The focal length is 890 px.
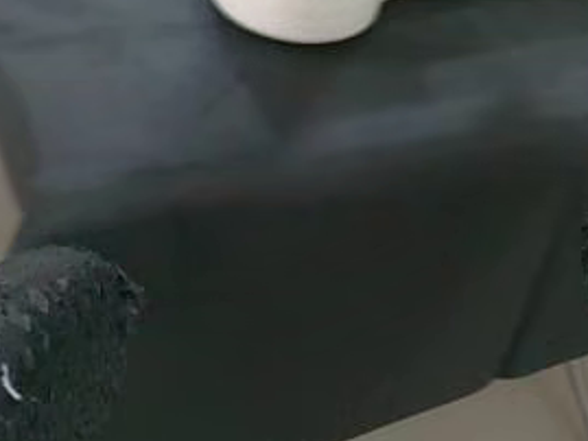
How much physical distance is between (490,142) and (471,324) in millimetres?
72

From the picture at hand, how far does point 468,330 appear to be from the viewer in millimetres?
308

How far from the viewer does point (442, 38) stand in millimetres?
292

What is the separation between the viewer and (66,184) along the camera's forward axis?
229mm

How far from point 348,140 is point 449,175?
0.107 feet

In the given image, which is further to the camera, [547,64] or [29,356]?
[547,64]

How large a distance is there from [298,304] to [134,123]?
0.07 meters

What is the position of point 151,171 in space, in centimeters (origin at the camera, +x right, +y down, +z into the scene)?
(-3.7, -1.3, 23.5)

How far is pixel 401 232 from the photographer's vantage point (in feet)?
0.87

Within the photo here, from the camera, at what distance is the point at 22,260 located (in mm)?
93

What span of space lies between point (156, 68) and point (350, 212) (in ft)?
0.24

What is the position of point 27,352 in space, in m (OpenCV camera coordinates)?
(-0.023, 0.011, 0.078)

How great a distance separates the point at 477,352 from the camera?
318 mm

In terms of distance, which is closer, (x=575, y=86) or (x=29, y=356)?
(x=29, y=356)

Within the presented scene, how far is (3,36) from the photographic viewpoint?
0.27m

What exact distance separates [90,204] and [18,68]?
0.06 metres

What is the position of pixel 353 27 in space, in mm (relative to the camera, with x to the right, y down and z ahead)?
(19, -61, 280)

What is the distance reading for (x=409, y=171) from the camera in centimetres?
25.7

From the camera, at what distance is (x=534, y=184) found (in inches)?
10.86
